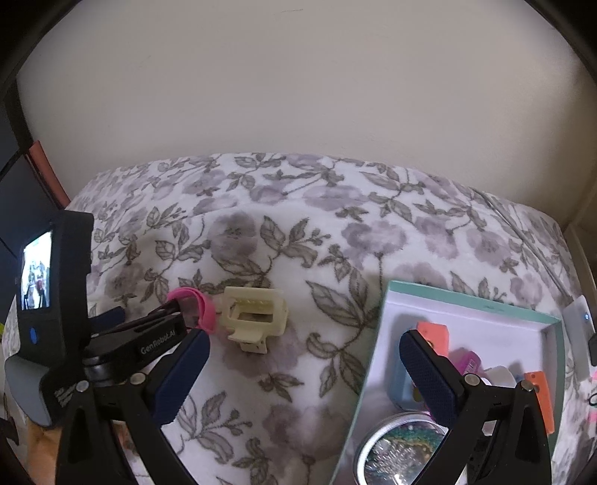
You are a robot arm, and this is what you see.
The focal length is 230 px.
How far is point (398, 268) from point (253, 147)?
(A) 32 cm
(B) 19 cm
A
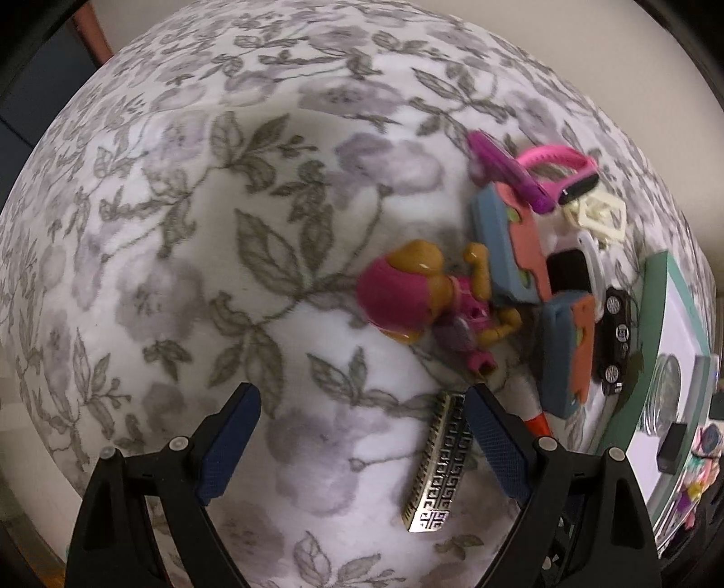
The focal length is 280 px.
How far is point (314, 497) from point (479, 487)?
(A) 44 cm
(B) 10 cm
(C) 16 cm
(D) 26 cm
B
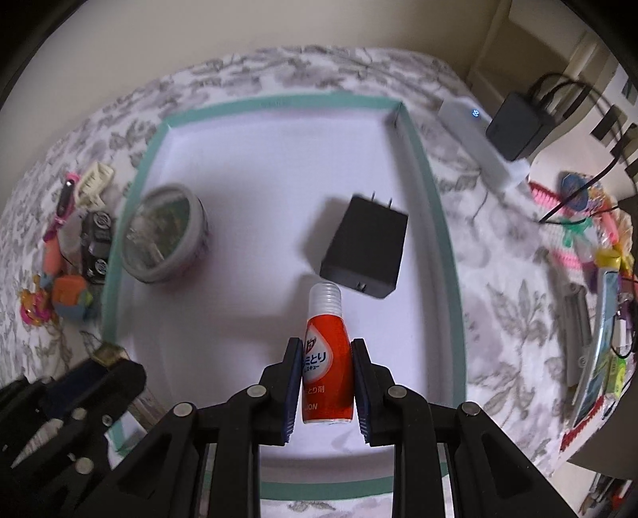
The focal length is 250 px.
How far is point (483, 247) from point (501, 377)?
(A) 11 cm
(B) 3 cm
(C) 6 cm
A
